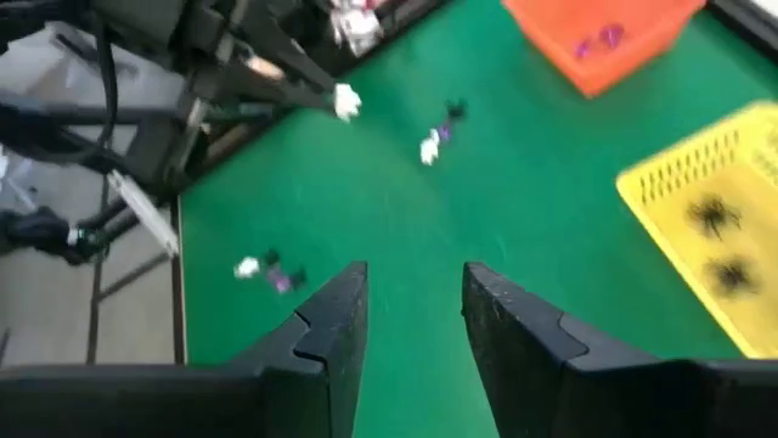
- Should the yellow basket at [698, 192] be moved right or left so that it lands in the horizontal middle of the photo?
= left
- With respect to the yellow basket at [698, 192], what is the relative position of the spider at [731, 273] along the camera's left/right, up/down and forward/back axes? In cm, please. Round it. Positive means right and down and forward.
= (0, 6, -3)
